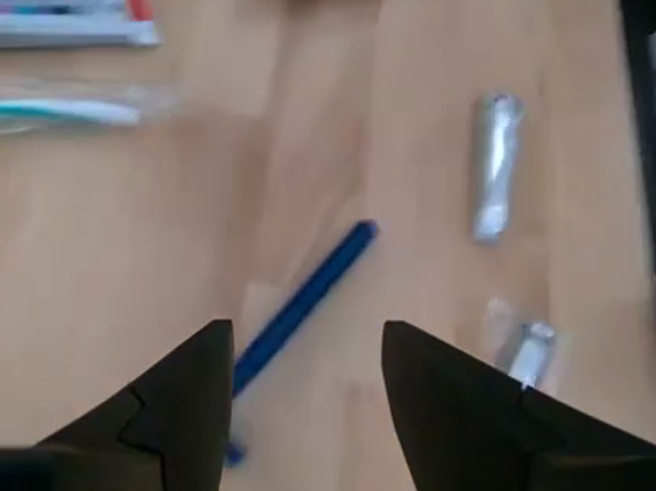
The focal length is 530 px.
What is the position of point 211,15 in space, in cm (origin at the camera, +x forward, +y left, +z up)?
(26.2, 5.9, 11.5)

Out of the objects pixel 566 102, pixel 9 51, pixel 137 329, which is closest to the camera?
pixel 137 329

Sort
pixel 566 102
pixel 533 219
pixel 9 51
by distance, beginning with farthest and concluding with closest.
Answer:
pixel 566 102
pixel 533 219
pixel 9 51

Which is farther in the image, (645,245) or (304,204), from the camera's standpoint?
(645,245)

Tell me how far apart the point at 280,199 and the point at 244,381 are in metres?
0.082

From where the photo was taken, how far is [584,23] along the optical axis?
33.4cm

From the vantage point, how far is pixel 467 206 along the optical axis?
0.262m

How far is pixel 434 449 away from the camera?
0.083 m

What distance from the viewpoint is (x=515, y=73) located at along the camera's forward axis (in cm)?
30.3

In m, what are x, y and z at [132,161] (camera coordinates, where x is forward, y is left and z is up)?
(0.222, 0.085, 0.036)

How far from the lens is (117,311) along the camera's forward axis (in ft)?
0.649

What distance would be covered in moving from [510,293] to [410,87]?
0.113 meters

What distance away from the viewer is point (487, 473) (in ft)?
0.225

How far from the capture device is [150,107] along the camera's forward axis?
23.4cm

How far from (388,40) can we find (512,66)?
0.071 meters

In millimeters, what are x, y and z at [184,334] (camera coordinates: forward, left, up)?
(202, 56, -35)

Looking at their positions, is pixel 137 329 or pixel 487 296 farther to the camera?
pixel 487 296

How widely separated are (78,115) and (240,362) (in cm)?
12.7

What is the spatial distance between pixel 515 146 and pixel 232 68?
0.143 meters

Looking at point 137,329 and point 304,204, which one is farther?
point 304,204

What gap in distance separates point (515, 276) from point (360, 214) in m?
0.077

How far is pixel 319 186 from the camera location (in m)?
0.243

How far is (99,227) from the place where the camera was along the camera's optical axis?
0.208m
